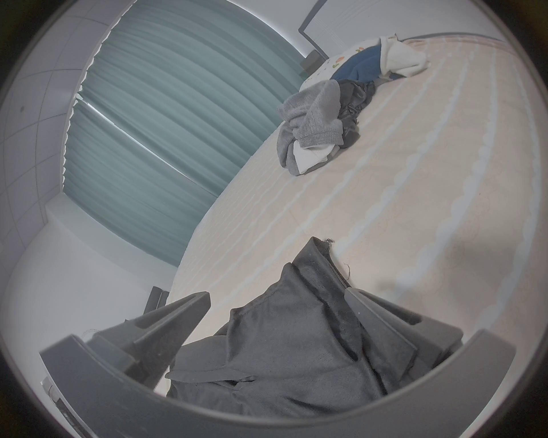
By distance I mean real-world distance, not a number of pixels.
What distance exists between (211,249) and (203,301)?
0.54m

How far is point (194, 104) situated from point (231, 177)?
2.690 feet

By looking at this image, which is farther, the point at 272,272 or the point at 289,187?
the point at 289,187

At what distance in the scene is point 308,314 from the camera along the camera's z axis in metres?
0.14

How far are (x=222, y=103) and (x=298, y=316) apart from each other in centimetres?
156.9

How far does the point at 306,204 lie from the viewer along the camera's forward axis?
0.26 metres

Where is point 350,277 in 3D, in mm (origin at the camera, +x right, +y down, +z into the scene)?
(80, 61, 137)

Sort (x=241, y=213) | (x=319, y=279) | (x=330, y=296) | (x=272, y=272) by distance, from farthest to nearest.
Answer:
(x=241, y=213)
(x=272, y=272)
(x=319, y=279)
(x=330, y=296)

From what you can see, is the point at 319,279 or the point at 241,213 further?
the point at 241,213

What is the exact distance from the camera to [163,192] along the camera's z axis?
148.3 cm

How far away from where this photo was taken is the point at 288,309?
0.17 m

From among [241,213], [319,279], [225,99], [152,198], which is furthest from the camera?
[152,198]

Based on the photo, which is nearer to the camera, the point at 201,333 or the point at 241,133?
the point at 201,333

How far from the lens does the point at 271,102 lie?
3.767ft

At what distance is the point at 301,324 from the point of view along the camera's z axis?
0.14 meters

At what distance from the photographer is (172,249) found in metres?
2.01

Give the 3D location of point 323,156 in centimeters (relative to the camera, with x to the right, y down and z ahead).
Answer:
(9.6, -12.1, 26.6)

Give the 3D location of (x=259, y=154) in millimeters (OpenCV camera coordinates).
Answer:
(-92, -419, 922)

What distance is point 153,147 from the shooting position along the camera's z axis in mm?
1184

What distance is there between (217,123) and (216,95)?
26.0cm

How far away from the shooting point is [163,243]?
6.275 ft

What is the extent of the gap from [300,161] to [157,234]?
2324mm

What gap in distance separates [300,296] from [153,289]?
101.68 inches
